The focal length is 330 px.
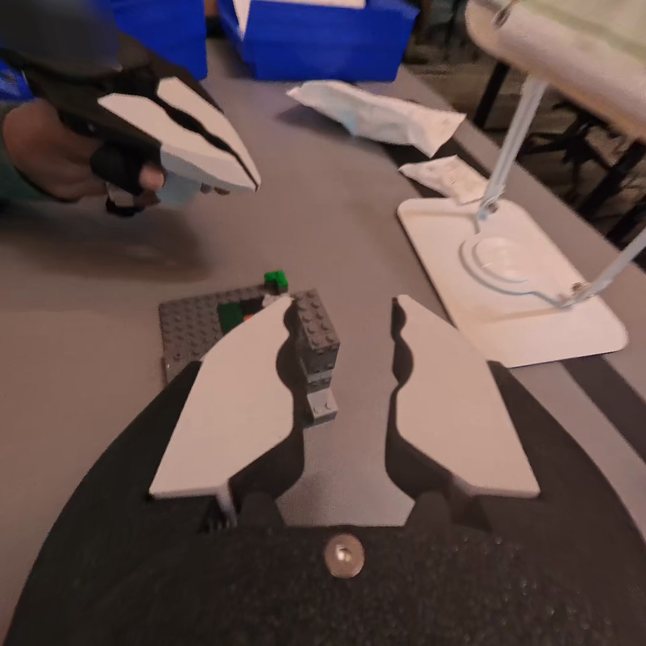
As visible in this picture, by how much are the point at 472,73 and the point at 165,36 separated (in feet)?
12.124

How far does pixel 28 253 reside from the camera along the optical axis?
0.287m

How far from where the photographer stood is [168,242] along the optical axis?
0.310 meters

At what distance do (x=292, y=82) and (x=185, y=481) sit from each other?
2.184 feet

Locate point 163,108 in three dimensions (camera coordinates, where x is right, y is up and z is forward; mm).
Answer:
(-100, 137, 219)

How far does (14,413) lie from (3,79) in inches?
14.36

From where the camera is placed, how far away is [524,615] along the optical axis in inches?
1.65

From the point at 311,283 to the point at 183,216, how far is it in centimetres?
14.7

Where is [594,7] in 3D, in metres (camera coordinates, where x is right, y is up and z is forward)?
(0.172, 0.199, 0.197)

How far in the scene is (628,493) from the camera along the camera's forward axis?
0.208 metres

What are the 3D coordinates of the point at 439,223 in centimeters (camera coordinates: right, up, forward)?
(13.2, 11.0, 36.0)

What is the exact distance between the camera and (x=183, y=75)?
237 mm

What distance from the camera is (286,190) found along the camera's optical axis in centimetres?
37.7

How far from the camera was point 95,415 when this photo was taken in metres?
0.214

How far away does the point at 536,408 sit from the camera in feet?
0.248

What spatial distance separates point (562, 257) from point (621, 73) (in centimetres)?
20.5

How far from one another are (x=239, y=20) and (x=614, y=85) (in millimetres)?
620

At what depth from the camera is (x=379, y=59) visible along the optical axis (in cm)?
58.0
